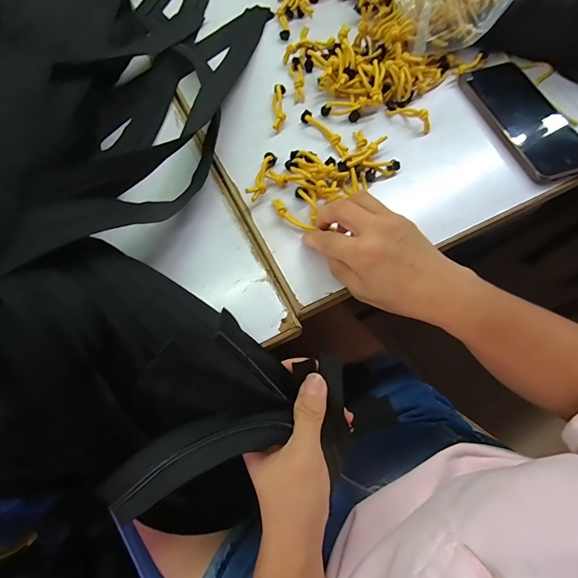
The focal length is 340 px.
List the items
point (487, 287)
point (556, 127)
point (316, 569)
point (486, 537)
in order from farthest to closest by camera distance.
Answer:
point (556, 127), point (487, 287), point (316, 569), point (486, 537)

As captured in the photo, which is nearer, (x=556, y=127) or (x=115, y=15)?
(x=556, y=127)

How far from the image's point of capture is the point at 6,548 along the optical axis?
0.265 metres

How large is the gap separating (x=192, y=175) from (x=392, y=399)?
1.114ft

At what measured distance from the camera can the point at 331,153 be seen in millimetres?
348

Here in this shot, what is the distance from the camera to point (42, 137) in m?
0.239

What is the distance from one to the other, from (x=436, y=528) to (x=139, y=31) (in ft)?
1.825

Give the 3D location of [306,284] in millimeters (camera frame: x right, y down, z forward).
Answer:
(15, -4, 290)

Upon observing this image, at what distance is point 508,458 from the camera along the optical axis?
0.277 meters

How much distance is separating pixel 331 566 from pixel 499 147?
0.425 m

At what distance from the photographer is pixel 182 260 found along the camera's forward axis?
300 millimetres

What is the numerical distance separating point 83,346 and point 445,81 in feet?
1.501

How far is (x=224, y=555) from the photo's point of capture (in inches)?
14.21

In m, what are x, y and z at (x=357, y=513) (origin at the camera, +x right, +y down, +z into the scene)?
(0.054, 0.178, 0.266)

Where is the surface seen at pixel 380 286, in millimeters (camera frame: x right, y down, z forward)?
(67, -1, 248)

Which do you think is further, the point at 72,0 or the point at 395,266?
the point at 72,0

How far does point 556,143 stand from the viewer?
0.351m

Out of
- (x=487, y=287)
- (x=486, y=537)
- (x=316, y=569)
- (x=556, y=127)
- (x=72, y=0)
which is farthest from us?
(x=72, y=0)

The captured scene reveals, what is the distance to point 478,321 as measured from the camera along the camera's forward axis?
25.2 centimetres

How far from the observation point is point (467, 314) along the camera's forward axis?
0.251 m

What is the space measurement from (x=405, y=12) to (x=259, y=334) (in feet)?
1.252

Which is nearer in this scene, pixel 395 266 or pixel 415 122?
pixel 395 266
